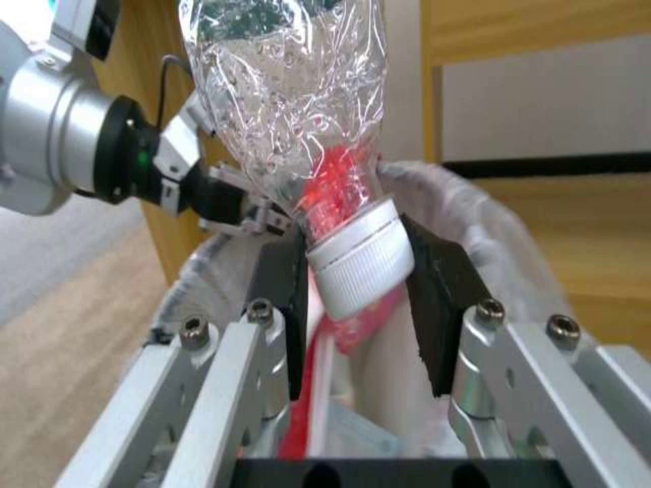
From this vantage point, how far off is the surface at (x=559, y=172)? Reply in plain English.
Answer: Looks like 105.6 cm.
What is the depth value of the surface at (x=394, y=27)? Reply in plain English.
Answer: It's roughly 101.7 cm from the lens.
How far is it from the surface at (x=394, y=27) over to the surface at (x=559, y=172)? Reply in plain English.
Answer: Best guess: 63.9 cm.
